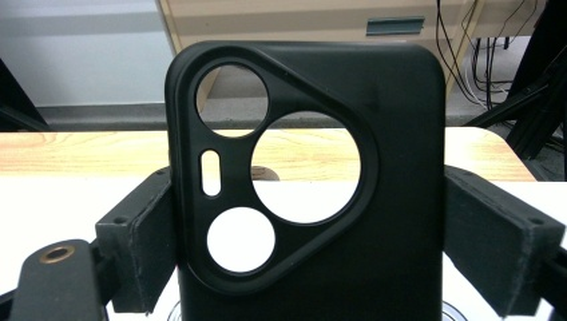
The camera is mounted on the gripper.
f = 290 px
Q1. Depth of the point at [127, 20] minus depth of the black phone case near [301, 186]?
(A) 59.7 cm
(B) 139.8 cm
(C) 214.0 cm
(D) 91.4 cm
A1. D

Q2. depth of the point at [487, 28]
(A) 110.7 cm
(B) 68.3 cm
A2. A

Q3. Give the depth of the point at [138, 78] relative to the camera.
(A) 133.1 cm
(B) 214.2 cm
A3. A

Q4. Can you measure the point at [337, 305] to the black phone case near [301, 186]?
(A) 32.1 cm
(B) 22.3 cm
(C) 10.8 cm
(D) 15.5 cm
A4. D

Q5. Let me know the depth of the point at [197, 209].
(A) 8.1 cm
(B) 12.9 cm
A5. A

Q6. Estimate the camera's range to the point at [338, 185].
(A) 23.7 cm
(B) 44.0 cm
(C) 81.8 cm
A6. A

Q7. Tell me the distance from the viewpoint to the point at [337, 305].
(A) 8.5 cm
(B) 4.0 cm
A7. A

